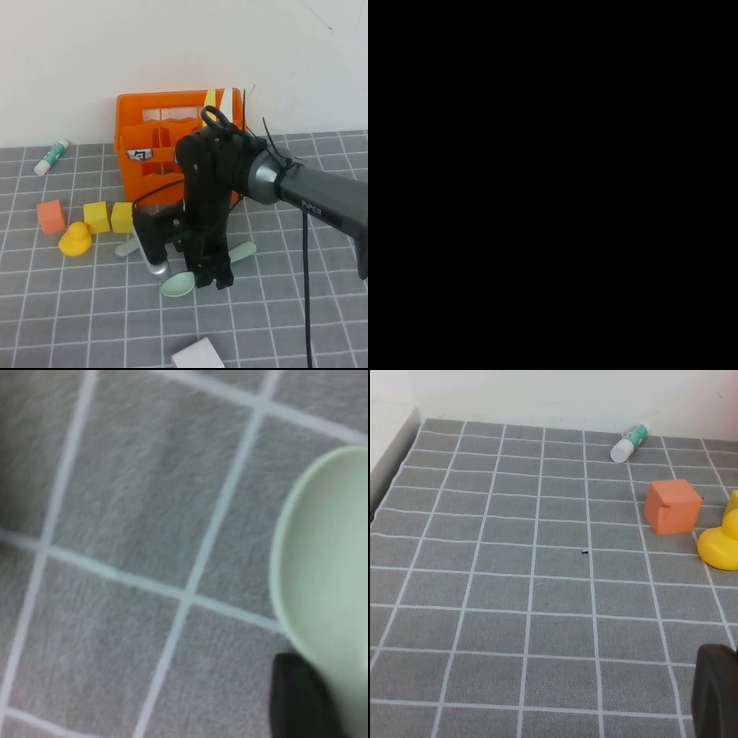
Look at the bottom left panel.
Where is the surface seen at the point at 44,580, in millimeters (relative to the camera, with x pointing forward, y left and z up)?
(116, 35, -7)

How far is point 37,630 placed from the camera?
12.0 cm

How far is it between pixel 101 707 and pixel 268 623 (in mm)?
51

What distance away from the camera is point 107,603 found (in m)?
0.117

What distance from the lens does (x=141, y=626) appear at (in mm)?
118

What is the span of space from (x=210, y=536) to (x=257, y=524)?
11 millimetres

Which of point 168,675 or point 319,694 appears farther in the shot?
point 168,675

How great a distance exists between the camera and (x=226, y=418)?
10.4 cm

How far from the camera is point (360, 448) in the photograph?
102mm

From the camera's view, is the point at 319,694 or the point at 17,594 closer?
the point at 319,694

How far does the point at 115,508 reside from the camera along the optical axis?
0.362 ft

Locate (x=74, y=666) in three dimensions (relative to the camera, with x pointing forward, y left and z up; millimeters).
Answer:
(122, 29, -30)

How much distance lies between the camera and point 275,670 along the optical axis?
0.113m

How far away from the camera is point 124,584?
0.116 metres

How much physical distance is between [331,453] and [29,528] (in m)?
0.072

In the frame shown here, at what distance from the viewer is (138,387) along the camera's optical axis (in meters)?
0.103

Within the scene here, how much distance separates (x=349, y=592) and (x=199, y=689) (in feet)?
0.149

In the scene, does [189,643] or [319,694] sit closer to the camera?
[319,694]

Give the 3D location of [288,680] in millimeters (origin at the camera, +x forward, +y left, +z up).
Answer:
(100, -22, -27)
